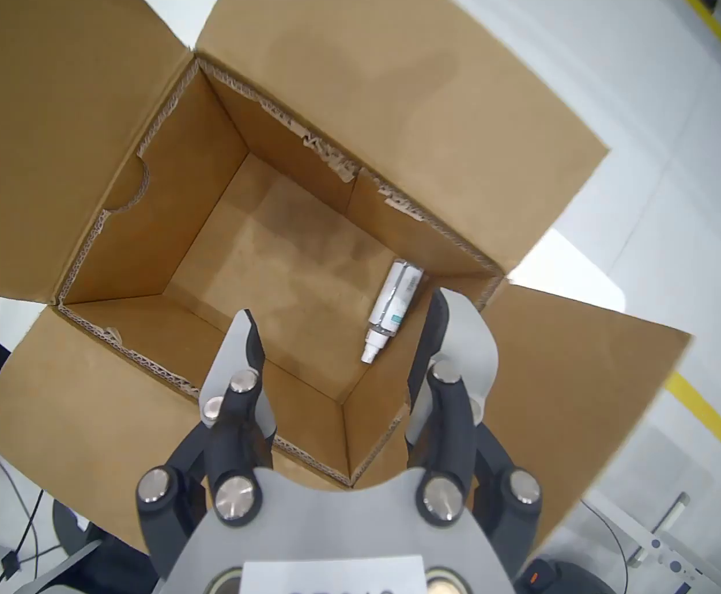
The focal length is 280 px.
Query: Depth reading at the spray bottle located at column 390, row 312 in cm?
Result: 35.3 cm
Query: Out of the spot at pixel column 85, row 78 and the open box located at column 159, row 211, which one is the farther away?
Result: The open box located at column 159, row 211
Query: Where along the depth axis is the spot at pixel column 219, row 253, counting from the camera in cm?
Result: 36.2 cm
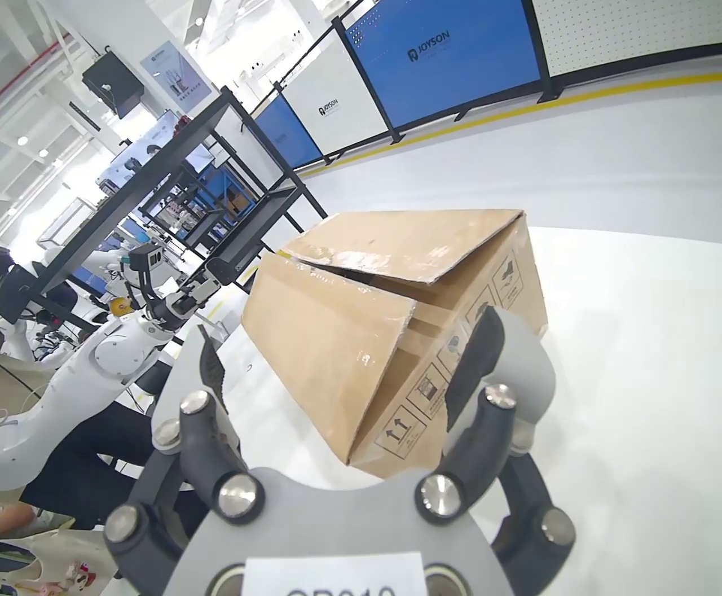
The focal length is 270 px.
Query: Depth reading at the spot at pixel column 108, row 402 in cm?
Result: 48.2 cm
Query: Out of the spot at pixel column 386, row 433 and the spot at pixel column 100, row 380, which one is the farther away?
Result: The spot at pixel column 100, row 380
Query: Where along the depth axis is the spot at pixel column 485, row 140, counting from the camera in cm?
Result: 197.4 cm
